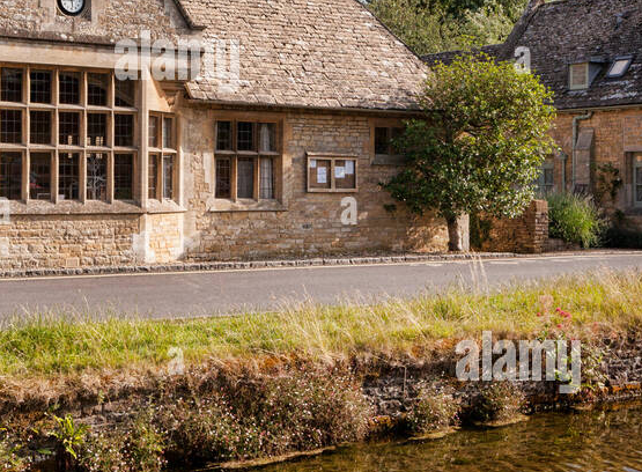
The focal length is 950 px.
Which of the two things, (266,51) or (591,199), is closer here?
(266,51)

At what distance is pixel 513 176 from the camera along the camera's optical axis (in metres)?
22.6

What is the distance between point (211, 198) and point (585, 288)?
334 inches

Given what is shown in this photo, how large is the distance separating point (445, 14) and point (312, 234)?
27553 mm

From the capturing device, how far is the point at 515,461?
410 inches

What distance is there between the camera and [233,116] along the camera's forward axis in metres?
20.4

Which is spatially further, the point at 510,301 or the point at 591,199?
the point at 591,199

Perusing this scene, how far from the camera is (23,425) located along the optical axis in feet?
28.1

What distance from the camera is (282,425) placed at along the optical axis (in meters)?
9.96

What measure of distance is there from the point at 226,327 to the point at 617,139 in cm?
2199

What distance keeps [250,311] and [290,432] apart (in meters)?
2.45

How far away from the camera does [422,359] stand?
1118 cm

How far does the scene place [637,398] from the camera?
13.3 m

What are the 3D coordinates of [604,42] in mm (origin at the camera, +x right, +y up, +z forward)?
(9279, 6485, 32515)

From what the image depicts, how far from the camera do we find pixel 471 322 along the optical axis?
1208cm

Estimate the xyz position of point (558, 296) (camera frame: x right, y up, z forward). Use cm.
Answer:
(317, -78, 1378)

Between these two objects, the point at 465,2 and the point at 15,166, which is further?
the point at 465,2

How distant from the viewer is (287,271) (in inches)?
714

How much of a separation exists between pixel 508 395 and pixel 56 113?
10.1 m

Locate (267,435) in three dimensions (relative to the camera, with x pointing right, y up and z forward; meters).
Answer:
(-0.56, -1.97, 9.81)

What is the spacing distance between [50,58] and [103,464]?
1048cm

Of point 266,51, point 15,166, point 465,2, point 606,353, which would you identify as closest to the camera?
point 606,353

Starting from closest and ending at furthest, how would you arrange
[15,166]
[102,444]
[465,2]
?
1. [102,444]
2. [15,166]
3. [465,2]
